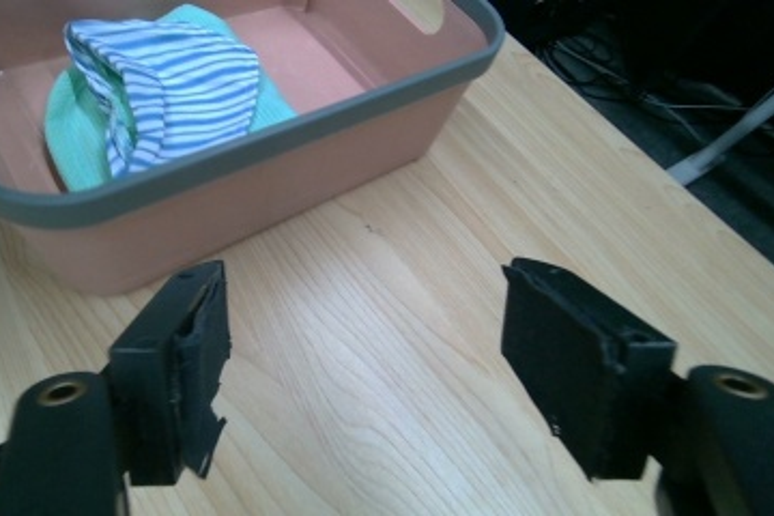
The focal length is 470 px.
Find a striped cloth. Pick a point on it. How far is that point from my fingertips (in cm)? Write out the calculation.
Where the fingertips would meet: at (365, 284), depth: about 11.2 cm
Striped cloth: at (173, 74), depth: about 27.0 cm
Forward = object depth - fingertip depth = 27.0 - 11.2 = 15.8 cm
Right of the fingertips: about -9.9 cm
Down from the fingertips: about -11.3 cm
Distance = sqrt(forward^2 + right^2 + down^2) = sqrt(15.8^2 + (-9.9)^2 + (-11.3)^2) = 21.8 cm
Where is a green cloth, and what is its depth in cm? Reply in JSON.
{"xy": [74, 115], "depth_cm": 27.0}
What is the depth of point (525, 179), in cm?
32.9
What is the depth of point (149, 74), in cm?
26.2
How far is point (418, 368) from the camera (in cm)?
24.2
